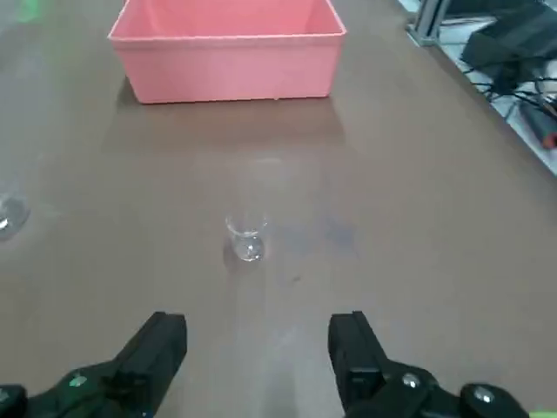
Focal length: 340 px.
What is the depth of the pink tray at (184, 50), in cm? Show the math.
Actual size ≈ 30.5 cm
Opposite edges: (116, 51), (339, 51)
Size in pixels = 339 - 116 = 223 px
Distance = focal length · actual size / size in pixels = 340 · 30.5 / 223 = 46.5 cm
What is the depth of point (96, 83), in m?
0.555
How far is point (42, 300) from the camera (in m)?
0.311
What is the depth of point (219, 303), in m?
0.314
